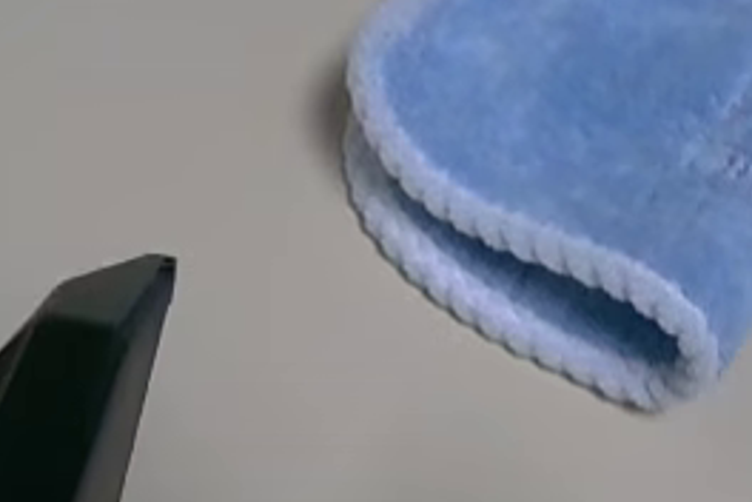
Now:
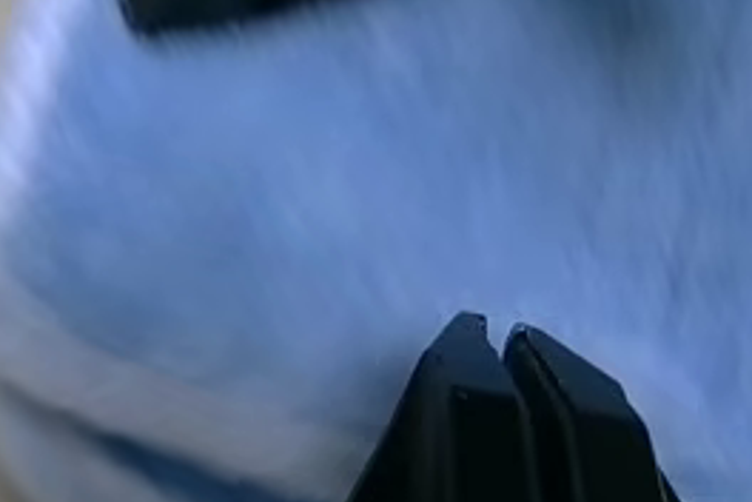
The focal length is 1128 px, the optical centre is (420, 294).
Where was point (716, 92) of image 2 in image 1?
out of view
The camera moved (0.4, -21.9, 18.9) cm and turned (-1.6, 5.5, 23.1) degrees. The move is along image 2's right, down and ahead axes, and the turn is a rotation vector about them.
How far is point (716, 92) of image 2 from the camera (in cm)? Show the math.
Same point in image 1: out of view, so can't triangulate
Estimated depth ~ 16.4 cm
